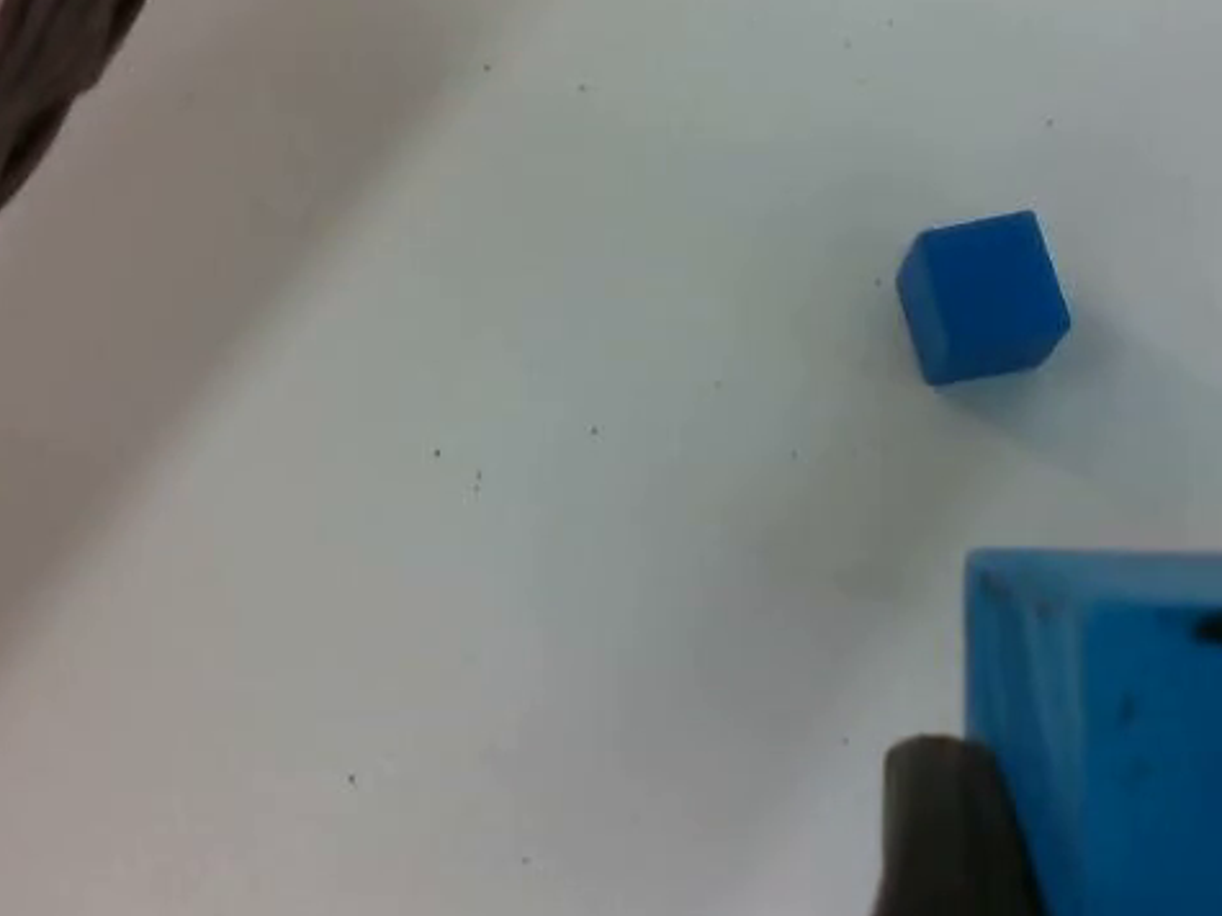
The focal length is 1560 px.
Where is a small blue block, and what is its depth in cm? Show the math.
Location: (981, 302)
Opposite edges: (968, 222), (998, 374)
Size in the image = sqrt((998 - 968)**2 + (374 - 222)**2) = 155 px
Physical size ~ 3.7 cm
Depth = focal length * physical size / size in the image = 1560 * 3.7 / 155 = 37.2 cm
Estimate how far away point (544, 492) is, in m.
0.364
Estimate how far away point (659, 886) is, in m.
0.337
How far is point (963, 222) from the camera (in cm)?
36.2
